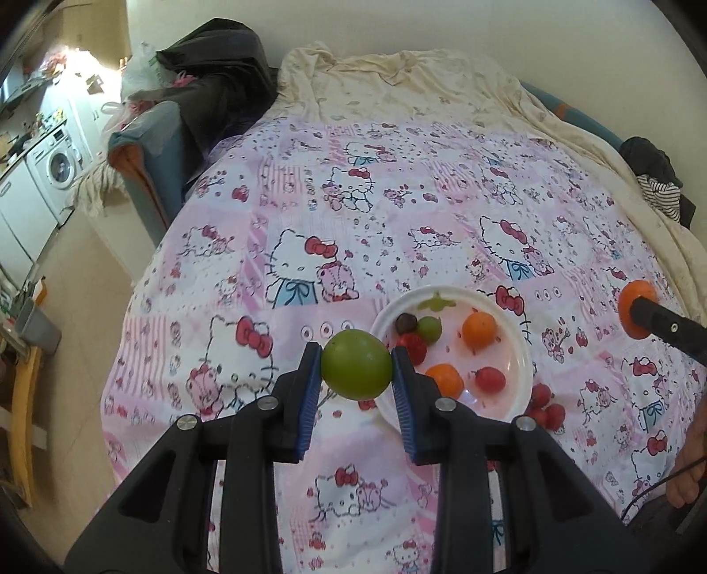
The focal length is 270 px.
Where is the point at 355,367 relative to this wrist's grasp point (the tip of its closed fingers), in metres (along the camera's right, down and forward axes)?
(0.000, 0.000, -0.023)

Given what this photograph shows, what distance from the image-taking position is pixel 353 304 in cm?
30.9

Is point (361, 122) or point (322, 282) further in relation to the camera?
point (361, 122)

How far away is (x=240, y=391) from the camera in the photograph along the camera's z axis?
0.244 meters

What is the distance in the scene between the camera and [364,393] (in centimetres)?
11.0

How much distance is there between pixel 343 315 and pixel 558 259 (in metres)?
0.379

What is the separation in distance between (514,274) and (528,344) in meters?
0.108

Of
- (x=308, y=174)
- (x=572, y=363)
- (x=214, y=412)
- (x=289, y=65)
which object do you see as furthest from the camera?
(x=289, y=65)

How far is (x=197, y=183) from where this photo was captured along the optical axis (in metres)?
0.364

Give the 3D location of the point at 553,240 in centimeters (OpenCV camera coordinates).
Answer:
(36.5, -7.9, 40.3)

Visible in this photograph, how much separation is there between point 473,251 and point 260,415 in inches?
14.85

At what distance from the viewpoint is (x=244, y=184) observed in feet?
1.286

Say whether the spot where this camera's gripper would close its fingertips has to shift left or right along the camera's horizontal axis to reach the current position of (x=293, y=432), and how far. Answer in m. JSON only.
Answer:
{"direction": "left", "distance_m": 0.018}

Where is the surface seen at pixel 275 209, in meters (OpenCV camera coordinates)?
(-0.123, -0.115, 0.397)

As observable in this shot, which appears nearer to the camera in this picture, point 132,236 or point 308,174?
point 308,174

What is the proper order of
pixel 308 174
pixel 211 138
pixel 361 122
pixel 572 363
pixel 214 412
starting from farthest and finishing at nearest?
pixel 361 122 → pixel 211 138 → pixel 308 174 → pixel 572 363 → pixel 214 412

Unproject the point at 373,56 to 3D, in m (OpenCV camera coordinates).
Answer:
(0.090, -1.117, 0.991)

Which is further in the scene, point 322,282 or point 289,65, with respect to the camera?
point 289,65

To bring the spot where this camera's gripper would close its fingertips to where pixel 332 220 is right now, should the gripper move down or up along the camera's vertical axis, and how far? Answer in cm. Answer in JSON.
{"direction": "up", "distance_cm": 13.0}

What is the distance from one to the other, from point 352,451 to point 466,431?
189 mm

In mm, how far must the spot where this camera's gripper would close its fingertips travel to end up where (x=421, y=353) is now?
162

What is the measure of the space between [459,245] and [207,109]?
659mm

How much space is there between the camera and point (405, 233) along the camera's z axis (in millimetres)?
400

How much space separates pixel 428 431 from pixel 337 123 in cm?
84.1

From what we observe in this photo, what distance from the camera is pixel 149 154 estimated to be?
287mm

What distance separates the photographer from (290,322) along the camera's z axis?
0.288m

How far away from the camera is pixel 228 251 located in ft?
1.063
